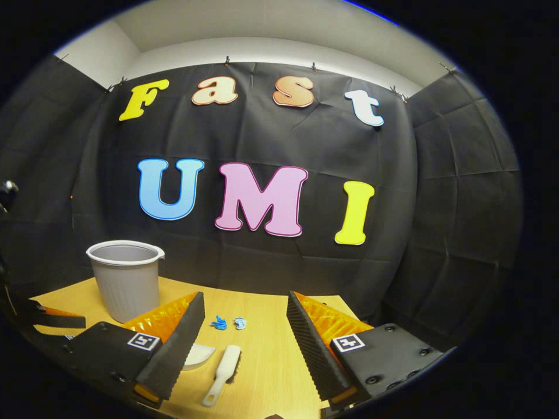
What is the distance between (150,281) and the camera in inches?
13.97

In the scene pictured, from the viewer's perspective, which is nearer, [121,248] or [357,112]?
[121,248]

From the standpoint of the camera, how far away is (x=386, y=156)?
0.84 metres

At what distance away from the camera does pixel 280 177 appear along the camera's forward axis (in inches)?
30.26

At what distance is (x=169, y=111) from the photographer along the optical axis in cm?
72.0

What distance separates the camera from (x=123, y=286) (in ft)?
0.94

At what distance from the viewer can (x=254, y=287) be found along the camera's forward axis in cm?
77.2

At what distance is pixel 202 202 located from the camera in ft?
2.44

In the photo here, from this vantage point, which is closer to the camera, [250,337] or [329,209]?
[250,337]

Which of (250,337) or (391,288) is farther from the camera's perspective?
(391,288)

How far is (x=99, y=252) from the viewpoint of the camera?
329mm

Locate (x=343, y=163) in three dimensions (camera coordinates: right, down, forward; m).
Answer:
(0.306, -0.240, 0.809)

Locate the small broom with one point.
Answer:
(223, 365)

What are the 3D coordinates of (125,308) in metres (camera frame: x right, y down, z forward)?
(-0.381, 0.297, 0.288)

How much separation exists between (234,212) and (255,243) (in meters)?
0.17

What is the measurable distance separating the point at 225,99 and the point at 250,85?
6.53 inches

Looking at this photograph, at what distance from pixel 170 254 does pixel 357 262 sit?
895 mm

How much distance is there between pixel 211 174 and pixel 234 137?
0.22m
